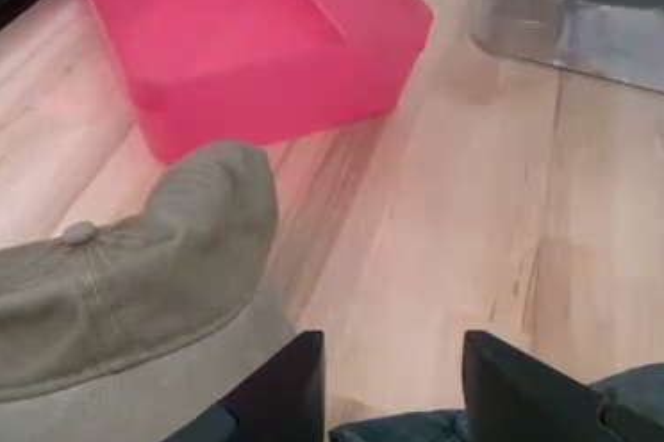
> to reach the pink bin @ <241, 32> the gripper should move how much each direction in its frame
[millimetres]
89 left, then 68 up, then 370 forward
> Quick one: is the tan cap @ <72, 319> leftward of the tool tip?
Yep
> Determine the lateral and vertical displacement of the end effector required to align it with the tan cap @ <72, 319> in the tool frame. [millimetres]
104 left, then 32 down
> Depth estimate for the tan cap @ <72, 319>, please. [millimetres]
199
